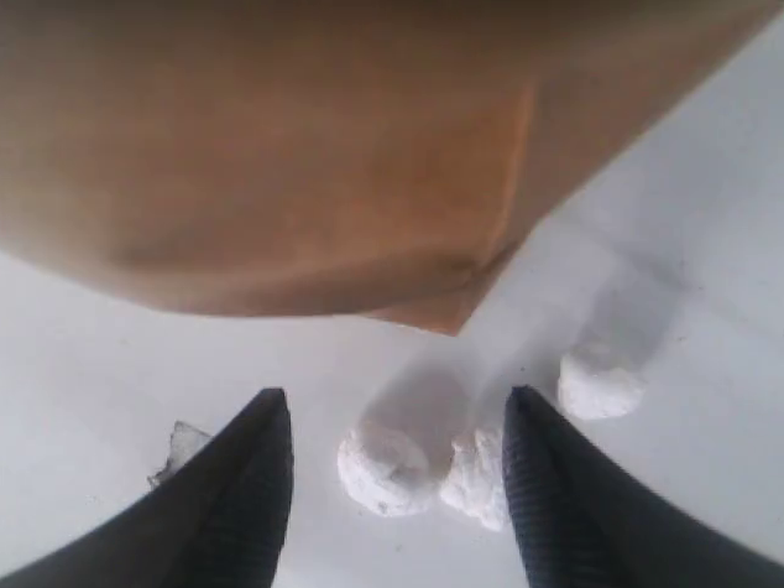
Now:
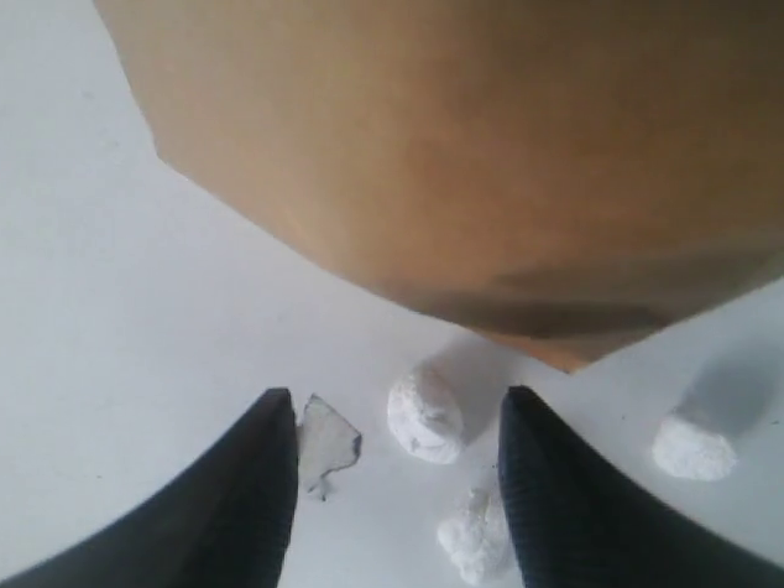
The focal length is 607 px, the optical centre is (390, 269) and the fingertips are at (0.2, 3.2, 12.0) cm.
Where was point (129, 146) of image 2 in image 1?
out of view
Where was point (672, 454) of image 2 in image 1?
[578, 398]
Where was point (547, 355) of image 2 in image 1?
[428, 322]
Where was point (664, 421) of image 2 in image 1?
[563, 365]
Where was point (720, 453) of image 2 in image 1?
[624, 386]
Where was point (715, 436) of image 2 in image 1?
[615, 370]
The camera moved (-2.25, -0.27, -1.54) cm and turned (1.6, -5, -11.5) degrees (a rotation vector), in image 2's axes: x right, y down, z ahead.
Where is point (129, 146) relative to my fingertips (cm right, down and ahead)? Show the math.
Match in image 1: out of view, so can't triangulate
Depth ≈ 19.5 cm
Right of the camera = (x - centre x) · depth / focal length = (129 - 390) · 19.5 / 607 = -8.4 cm
Down from the camera = (y - centre y) · depth / focal length = (146 - 269) · 19.5 / 607 = -4.0 cm
Offset = (right, down, depth) - fingertips = (-8.4, -4.0, 19.5) - (0.2, 3.2, 12.0) = (-8.6, -7.2, 7.5) cm
Would the fingertips close on that exact spot? no
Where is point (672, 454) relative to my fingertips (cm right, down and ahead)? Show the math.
Match in image 1: (578, 398)
Lens distortion: small
Corrected for the turn = (578, 398) rotated by (-1.6, 5, 11.5) degrees = (606, 462)
Shift in x = 606 - 672 = -66 px
Pixels from centre = 606 - 390 = 216 px
Depth = (focal length · move right - pixels from centre · move ahead) / shift = (607 · (-2.25) - 216 · (-1.54)) / (-66) = (-1365.75 - (-332.64)) / (-66) = -1033.11 / (-66) = 15.7 cm
Right of the camera = (x - centre x) · depth / focal length = (672 - 390) · 15.7 / 607 = 7.3 cm
Down from the camera = (y - centre y) · depth / focal length = (454 - 269) · 15.7 / 607 = 4.8 cm
Offset = (right, down, depth) - fingertips = (7.3, 4.8, 15.7) - (0.2, 3.2, 12.0) = (7.1, 1.6, 3.7) cm
Would the fingertips close on that exact spot? no
